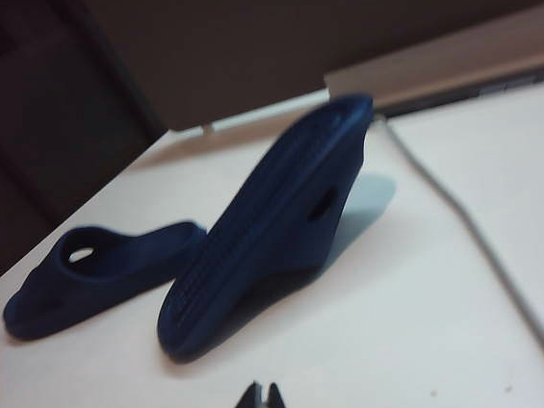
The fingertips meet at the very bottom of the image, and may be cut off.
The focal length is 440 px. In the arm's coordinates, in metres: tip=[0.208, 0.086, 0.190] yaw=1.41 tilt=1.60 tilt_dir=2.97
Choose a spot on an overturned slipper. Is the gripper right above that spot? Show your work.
Overturned slipper: at (266, 231)
Going straight down, the gripper lands: below the image
Error right in the image ≈ -0.063 m
Error up in the image ≈ 0.230 m
Image right, in the arm's axes = (cos(yaw), sin(yaw)) = (cos(1.41), sin(1.41)) = (0.160, 0.987)
Image up, in the arm's axes = (-sin(yaw), cos(yaw)) = (-0.987, 0.160)
Move = error right × image right + error up × image up = -0.063 × (0.160, 0.987) + 0.230 × (-0.987, 0.160) = (-0.237, -0.025) m
Target = tip + move = (0.208, 0.086) + (-0.237, -0.025) = (-0.029, 0.061) m
Length of the move = √((-0.237)² + (-0.025)²) = 0.238 m
Lined up (within 0.02 m)? 0.238 ≥ 0.02, so no
